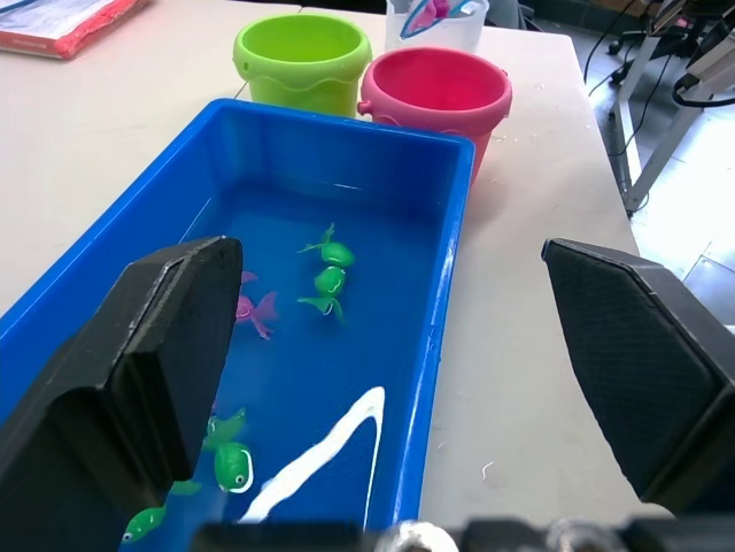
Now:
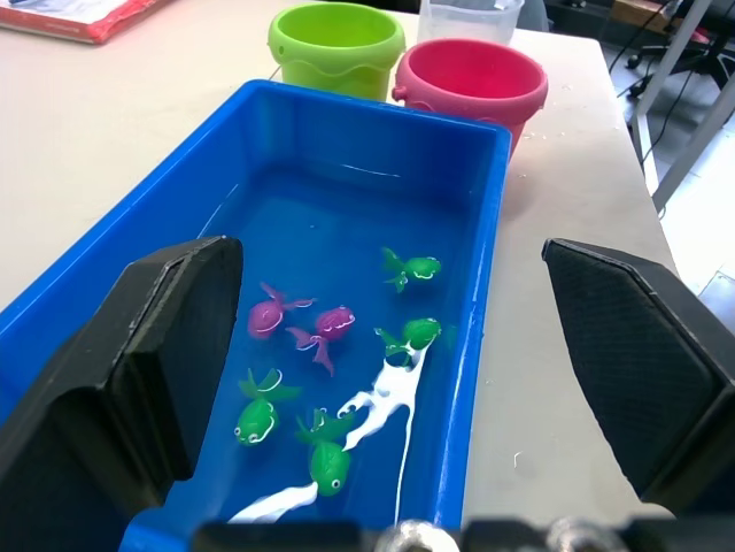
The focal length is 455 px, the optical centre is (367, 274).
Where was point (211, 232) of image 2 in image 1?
hidden
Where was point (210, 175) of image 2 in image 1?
[177, 199]
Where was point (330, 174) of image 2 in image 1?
[299, 189]
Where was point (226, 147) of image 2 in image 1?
[192, 170]
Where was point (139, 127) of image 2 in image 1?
[110, 145]
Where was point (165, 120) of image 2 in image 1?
[136, 137]
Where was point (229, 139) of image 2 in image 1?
[194, 161]
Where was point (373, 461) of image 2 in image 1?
[342, 481]
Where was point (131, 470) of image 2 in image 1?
on the gripper
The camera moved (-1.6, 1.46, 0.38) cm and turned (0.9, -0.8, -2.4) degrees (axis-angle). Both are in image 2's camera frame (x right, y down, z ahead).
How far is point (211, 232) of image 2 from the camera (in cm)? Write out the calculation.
Match in image 1: hidden, so can't triangulate
Depth ≈ 29.5 cm
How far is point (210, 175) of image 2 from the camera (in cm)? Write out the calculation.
Match in image 1: (177, 199)
Lens distortion: small
Without the rotation = (177, 199) rotated by (-0.9, 0.8, 2.4) degrees = (188, 199)
Shift in y = 199 - 175 = 24 px
Pixels from centre = 199 - 274 = -75 px
Depth = (focal length · move down - pixels from centre · move ahead) / shift = (455 · 1.46 - (-75) · 0.38) / 24 = (664.3 - (-28.5)) / 24 = 692.8 / 24 = 28.9 cm
